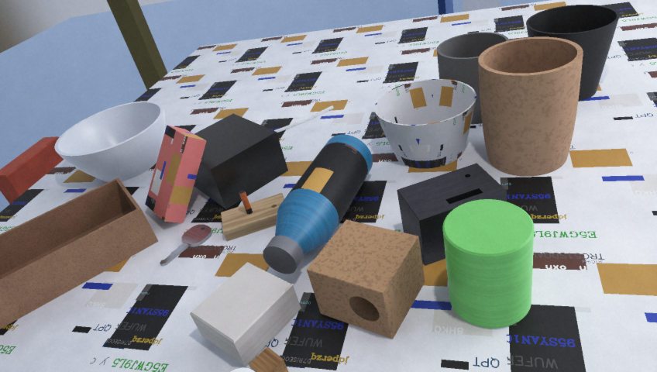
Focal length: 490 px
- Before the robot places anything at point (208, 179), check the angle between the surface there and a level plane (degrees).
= 90
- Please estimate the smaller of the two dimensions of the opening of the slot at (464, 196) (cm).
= 0.7
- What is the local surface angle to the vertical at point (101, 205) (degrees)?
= 0
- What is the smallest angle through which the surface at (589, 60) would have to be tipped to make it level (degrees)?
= 81
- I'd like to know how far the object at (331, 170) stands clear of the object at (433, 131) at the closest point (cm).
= 2.7
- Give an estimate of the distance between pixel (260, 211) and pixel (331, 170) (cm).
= 8.7
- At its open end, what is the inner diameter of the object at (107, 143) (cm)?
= 12.8
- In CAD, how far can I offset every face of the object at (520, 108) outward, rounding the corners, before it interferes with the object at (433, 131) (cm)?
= 0.6
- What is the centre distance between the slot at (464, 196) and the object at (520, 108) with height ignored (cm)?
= 13.7
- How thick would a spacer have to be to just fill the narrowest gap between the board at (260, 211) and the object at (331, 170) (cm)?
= 1.3
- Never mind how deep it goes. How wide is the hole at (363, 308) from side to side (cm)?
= 2.3
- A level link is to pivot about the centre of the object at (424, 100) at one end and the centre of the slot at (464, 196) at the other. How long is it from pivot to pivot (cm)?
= 15.2
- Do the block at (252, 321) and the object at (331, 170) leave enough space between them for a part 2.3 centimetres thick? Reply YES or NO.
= NO
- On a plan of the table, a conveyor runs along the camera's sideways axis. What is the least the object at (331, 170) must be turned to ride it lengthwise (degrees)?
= 66
